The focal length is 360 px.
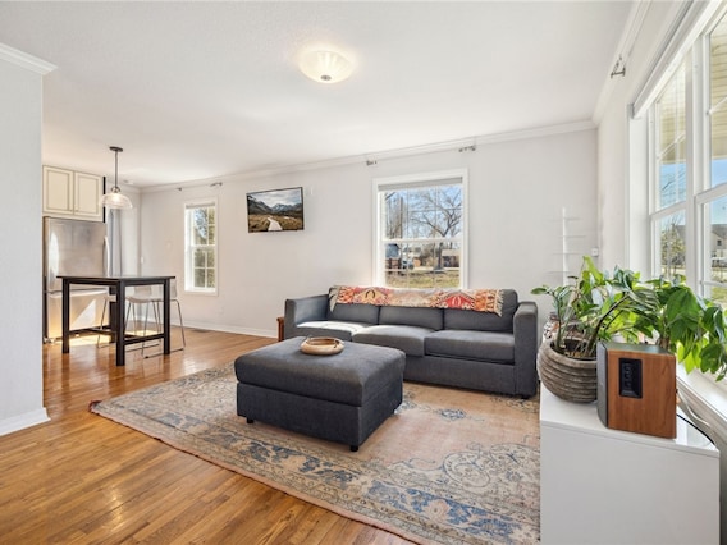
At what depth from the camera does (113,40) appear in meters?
2.21

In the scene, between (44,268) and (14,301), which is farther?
(44,268)

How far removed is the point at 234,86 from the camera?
2766mm

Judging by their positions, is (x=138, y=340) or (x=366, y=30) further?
(x=138, y=340)

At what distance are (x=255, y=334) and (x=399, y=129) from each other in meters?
3.56

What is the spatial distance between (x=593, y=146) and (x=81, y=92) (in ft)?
14.8

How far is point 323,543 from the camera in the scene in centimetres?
140

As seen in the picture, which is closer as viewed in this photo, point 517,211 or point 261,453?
point 261,453

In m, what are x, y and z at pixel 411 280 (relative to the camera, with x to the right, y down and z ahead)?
(0.58, 0.10, 4.38)

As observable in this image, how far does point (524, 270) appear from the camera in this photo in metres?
3.76

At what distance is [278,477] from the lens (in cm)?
182

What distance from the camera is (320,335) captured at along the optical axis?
145 inches

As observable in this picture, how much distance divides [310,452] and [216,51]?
2.51 m

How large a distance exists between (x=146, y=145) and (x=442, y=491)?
455 centimetres

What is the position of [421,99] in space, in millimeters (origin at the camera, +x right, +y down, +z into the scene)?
(480, -1428, 2964)

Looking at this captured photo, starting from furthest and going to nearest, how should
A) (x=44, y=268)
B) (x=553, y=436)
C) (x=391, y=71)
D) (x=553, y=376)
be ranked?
(x=44, y=268)
(x=391, y=71)
(x=553, y=376)
(x=553, y=436)

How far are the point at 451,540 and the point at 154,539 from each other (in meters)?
1.16

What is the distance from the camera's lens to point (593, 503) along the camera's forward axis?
110 cm

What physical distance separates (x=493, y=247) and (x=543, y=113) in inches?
53.5

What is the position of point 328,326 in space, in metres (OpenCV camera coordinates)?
(-0.36, 0.56, 3.71)

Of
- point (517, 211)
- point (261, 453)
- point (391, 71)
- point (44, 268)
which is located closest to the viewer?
point (261, 453)

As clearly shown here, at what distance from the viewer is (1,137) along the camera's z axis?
2318mm

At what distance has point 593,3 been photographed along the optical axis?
187cm
